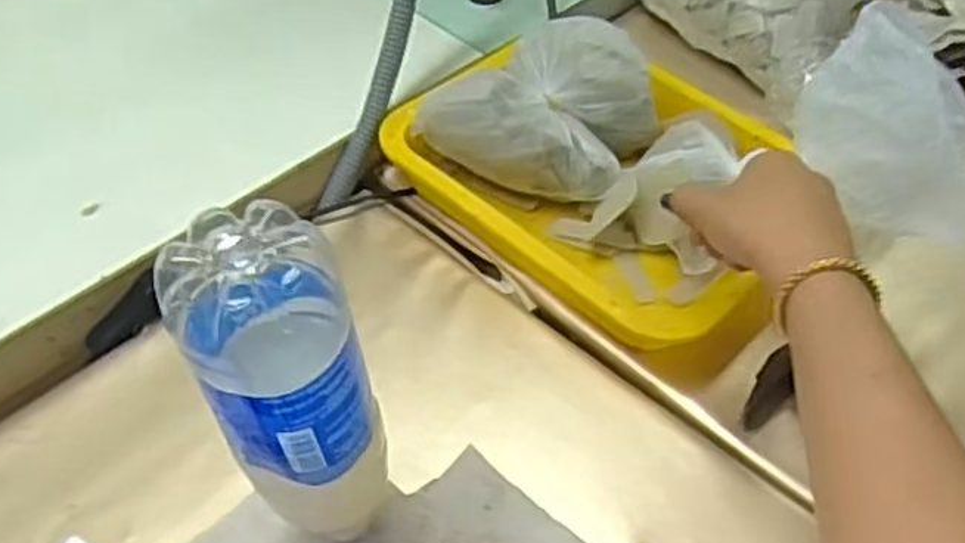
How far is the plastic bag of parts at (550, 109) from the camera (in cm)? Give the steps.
Opposite edges: (411, 126), (659, 126)
Actual size ≈ 16.4 cm
Apparent size = 659 − 411 = 248 px
Focal length ≈ 950 px
Depth = focal length × actual size ÷ apparent size = 950 × 16.4 ÷ 248 = 62.8 cm
